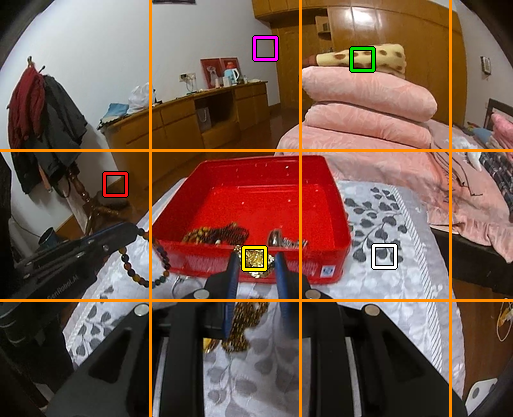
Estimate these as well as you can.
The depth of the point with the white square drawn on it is 9.1 inches.
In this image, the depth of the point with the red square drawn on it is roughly 60.4 inches.
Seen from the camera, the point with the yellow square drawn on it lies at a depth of 5.0 inches.
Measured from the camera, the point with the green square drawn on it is 22.7 inches away.
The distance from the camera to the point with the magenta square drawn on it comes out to 108.4 inches.
